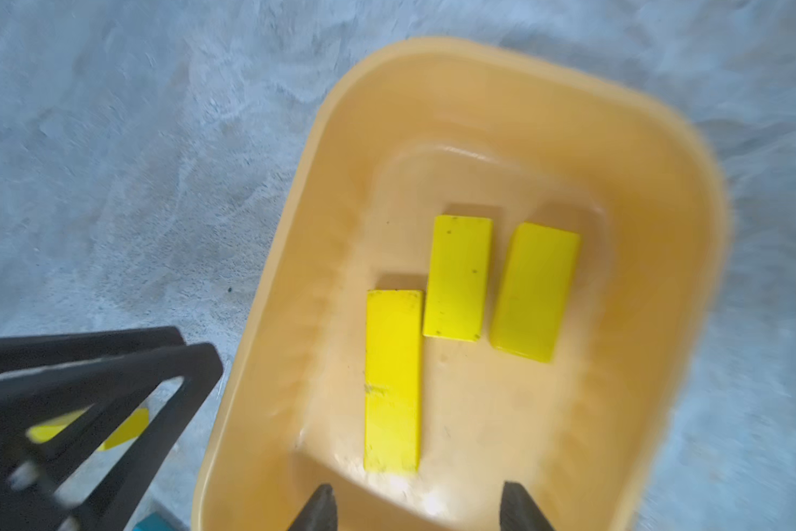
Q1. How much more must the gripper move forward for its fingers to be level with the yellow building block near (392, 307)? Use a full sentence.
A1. The axial distance from the jaws to the yellow building block near (392, 307) is 10.5 cm.

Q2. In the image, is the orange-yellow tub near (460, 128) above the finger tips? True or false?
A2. True.

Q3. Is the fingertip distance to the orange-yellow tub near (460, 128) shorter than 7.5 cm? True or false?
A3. False.

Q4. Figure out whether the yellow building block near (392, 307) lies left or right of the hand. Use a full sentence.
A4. For alignment with the yellow building block near (392, 307), the direction of travel is left.

